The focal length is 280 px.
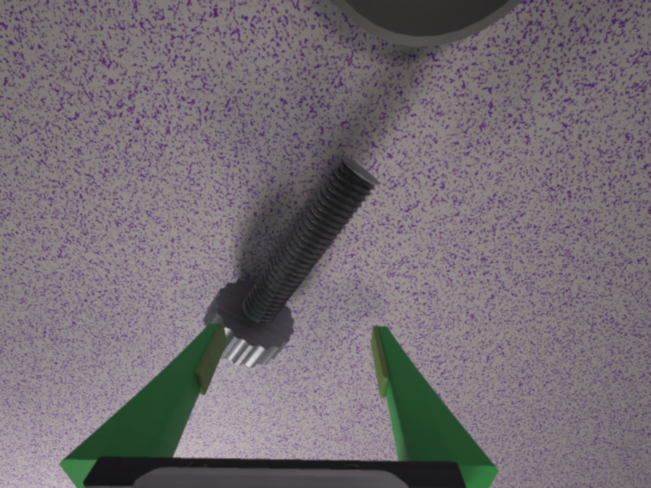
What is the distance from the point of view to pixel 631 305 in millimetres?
175

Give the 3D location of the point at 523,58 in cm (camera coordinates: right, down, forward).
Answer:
(8.6, -8.0, 12.2)

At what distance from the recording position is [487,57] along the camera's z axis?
0.12m

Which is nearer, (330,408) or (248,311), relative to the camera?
(248,311)

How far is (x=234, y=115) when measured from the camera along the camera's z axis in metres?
0.14

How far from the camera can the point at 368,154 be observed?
0.14 metres

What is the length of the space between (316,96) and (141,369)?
0.23 meters

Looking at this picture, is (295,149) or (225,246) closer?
(295,149)

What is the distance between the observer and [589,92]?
12.7cm

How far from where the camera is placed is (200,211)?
0.521ft

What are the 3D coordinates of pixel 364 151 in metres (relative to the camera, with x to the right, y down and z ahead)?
(0.020, -0.046, 0.141)

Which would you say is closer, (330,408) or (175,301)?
(175,301)

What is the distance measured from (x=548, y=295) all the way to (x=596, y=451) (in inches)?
7.29

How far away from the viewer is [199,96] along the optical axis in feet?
0.44

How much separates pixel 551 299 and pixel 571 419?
129 mm

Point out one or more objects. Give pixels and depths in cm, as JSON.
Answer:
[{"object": "bolt", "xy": [287, 272], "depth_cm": 13.6}]

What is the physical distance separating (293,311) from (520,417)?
205 millimetres

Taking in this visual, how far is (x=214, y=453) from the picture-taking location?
26.5 centimetres
